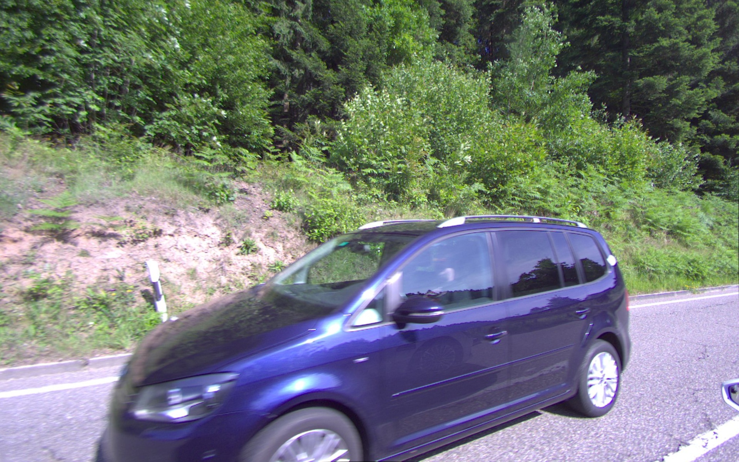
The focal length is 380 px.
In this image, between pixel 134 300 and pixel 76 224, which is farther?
pixel 76 224

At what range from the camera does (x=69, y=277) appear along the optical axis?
5.02 meters

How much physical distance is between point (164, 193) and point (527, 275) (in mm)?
5971

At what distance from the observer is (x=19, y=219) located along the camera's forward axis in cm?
525

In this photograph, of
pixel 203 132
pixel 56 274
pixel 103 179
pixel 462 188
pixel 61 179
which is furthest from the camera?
pixel 462 188

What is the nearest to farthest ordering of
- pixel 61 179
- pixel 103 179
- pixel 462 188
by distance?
pixel 61 179, pixel 103 179, pixel 462 188

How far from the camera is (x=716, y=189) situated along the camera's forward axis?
21524 mm

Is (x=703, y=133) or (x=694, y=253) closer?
(x=694, y=253)

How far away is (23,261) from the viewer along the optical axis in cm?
493

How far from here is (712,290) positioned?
1092 centimetres

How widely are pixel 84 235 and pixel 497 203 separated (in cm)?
957

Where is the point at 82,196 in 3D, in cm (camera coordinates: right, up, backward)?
(-440, 55, -574)

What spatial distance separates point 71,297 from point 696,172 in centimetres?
2762

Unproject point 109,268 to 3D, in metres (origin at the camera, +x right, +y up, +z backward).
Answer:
(-3.64, -0.46, -5.24)

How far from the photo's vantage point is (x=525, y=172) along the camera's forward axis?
1119 centimetres

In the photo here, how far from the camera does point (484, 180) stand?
10.7 metres

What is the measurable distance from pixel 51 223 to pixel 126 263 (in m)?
1.10

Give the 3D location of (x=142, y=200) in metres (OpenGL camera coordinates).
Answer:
(-3.78, 0.54, -6.23)

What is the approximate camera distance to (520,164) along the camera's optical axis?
36.5ft

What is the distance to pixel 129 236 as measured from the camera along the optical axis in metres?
5.86

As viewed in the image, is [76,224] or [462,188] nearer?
[76,224]

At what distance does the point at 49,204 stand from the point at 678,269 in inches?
585

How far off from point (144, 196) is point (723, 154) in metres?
30.5
